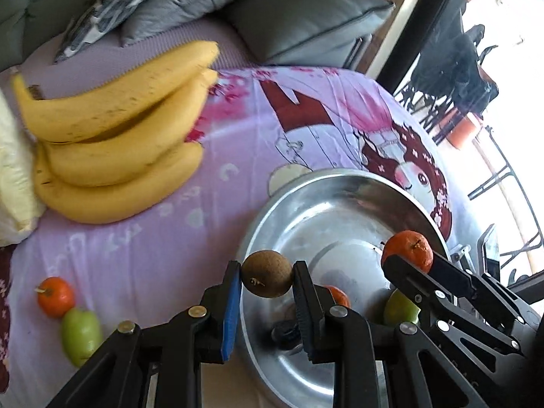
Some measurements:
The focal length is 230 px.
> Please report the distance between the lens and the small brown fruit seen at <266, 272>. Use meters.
It's 0.108 m away.
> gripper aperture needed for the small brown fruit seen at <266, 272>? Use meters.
0.025 m or so.
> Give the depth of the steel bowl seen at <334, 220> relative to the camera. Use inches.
Its depth is about 8.8 in.
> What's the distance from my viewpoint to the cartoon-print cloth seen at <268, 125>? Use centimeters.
I'd estimate 27.0 cm.
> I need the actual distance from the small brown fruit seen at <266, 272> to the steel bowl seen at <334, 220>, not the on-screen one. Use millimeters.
My estimate is 135 mm.
